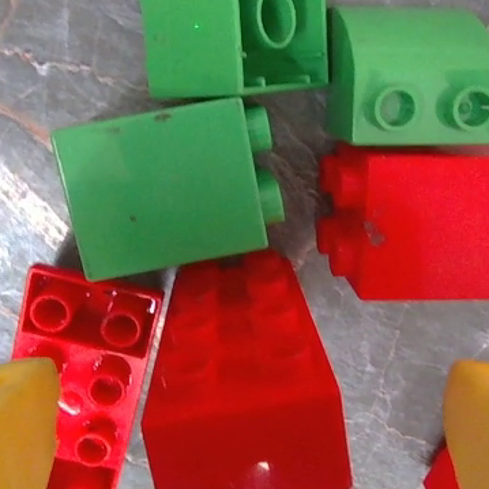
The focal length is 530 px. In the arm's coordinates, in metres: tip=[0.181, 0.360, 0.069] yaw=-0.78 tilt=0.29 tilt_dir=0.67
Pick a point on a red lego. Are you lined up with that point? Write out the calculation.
Red lego: at (244, 431)
Spot straight below the gripper: (254, 385)
Gap right in the picture ≈ -0.002 m
Gap up in the picture ≈ -0.001 m
Picture right, in the arm's axes = (cos(yaw), sin(yaw)) = (cos(-0.78), sin(-0.78)) = (0.711, -0.703)
Picture up, in the arm's axes = (-sin(yaw), cos(yaw)) = (0.703, 0.711)
Move = gap right × picture right + gap up × picture up = -0.002 × (0.711, -0.703) + (-0.001) × (0.703, 0.711) = (-0.002, 0.001) m
Target = tip + move = (0.181, 0.360) + (-0.002, 0.001) = (0.179, 0.361) m
Length of the move = √((-0.002)² + 0.001²) = 0.002 m
Lined up (within 0.02 m)? 0.002 < 0.02, so yes
